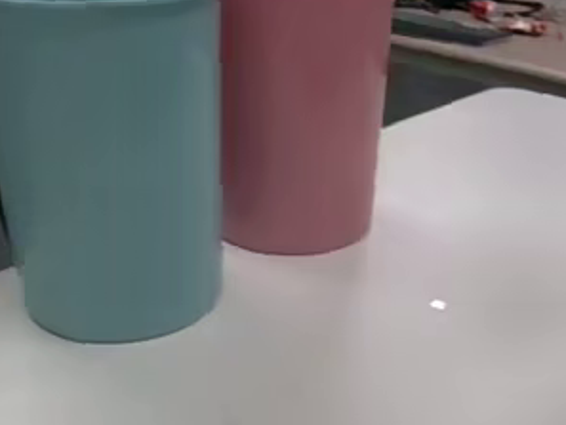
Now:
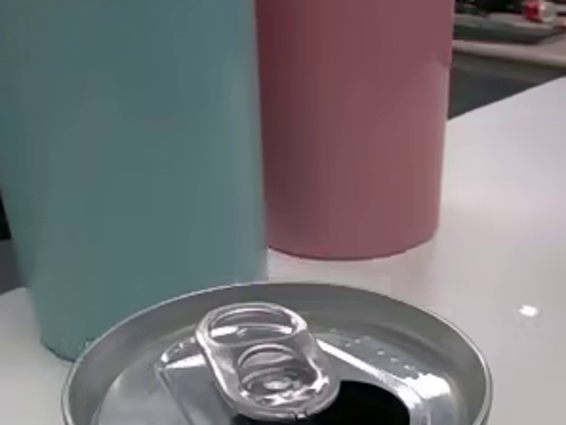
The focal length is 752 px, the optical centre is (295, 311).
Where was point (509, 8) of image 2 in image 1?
[460, 6]
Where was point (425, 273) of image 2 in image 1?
[356, 272]
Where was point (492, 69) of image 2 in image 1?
[440, 67]
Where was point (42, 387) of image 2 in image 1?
[32, 359]
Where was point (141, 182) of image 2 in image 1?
[122, 193]
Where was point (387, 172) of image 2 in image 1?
[327, 183]
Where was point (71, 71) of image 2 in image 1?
[69, 105]
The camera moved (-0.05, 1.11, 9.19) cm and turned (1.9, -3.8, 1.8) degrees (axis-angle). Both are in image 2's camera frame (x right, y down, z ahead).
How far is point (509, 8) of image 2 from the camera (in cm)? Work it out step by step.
In image 1: (460, 6)
Lens distortion: small
Without the rotation = (460, 6) rotated by (-1.9, 3.8, -1.8) degrees = (501, 24)
Parallax in y = 24 - 8 = 16 px
Pixels from centre = 24 - 311 = -287 px
Depth = (focal length * move down - pixels from centre * move ahead) / parallax = (752 * 1.11 - (-287) * 9.19) / 16 = (834.72 - (-2637.53)) / 16 = 3472.25 / 16 = 217.0 cm
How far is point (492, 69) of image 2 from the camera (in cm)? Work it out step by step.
In image 1: (440, 67)
Lens distortion: small
Without the rotation = (440, 67) rotated by (-1.9, 3.8, -1.8) degrees = (483, 86)
Parallax in y = 86 - 69 = 17 px
Pixels from centre = 86 - 311 = -225 px
Depth = (focal length * move down - pixels from centre * move ahead) / parallax = (752 * 1.11 - (-225) * 9.19) / 17 = (834.72 - (-2067.75)) / 17 = 2902.47 / 17 = 170.7 cm
